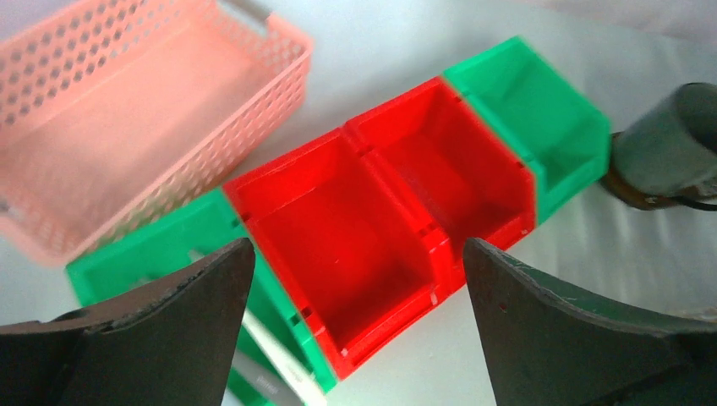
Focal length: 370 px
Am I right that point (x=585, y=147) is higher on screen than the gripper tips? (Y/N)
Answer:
Y.
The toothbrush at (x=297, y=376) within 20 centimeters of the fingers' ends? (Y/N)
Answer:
Y.
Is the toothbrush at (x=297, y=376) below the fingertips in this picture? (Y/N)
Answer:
Y.
